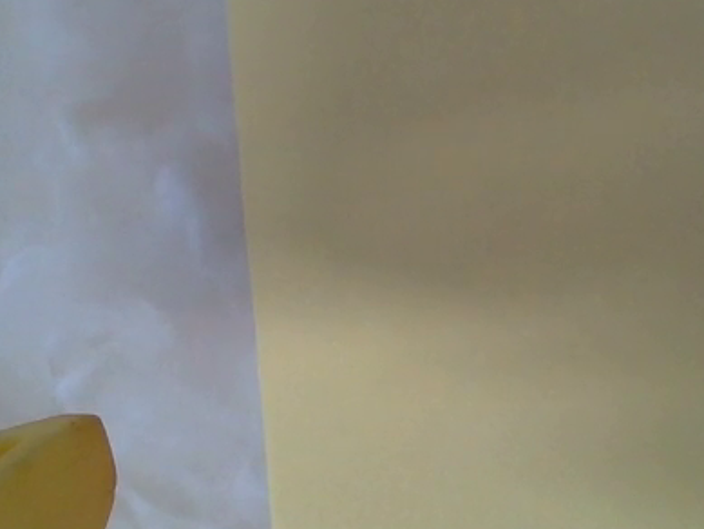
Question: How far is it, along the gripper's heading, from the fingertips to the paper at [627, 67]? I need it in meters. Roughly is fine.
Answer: 0.03

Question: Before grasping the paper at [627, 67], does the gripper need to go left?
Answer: no

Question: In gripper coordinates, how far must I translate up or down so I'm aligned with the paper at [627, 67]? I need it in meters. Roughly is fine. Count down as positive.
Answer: -0.04

